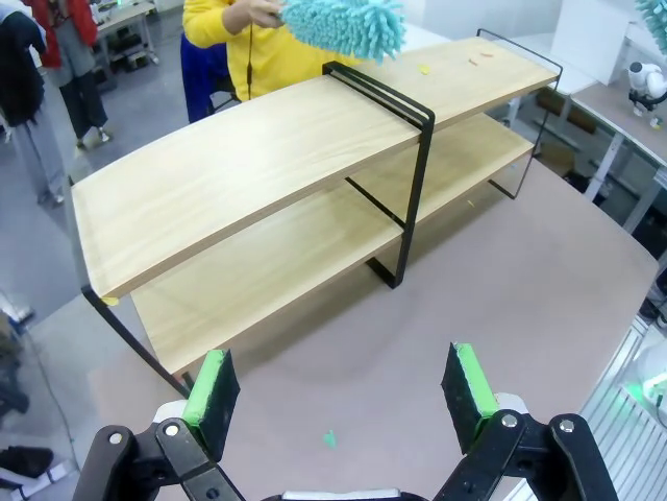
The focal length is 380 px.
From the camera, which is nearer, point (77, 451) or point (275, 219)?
point (275, 219)

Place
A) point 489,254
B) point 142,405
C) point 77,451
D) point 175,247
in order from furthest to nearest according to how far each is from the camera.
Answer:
point 77,451
point 489,254
point 142,405
point 175,247

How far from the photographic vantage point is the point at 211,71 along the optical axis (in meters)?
1.325

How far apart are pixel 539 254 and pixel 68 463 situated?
1.688 m

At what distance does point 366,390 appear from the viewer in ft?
1.908

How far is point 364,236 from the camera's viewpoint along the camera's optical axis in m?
0.570

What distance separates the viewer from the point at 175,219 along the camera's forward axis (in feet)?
1.169

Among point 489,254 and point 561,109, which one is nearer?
point 489,254

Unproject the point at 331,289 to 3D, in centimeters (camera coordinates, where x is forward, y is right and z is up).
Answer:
(70.3, -0.2, -6.2)

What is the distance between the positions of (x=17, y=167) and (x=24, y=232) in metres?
0.961

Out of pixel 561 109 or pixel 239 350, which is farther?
pixel 561 109

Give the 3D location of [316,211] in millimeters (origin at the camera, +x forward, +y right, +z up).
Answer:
(604, -27, 72)

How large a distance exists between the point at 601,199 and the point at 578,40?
39.99 inches

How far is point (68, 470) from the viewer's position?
1013 millimetres

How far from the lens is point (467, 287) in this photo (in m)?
0.697

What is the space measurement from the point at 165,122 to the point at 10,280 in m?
1.478

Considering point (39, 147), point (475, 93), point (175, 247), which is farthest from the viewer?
point (39, 147)

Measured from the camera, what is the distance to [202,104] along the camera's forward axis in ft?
4.658

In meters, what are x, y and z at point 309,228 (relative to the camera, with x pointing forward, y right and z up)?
(0.583, -0.038, 0.043)

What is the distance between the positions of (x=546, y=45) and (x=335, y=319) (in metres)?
1.942

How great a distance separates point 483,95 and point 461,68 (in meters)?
0.094

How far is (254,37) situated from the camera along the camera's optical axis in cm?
68.4

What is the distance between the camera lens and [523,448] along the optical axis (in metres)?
0.083
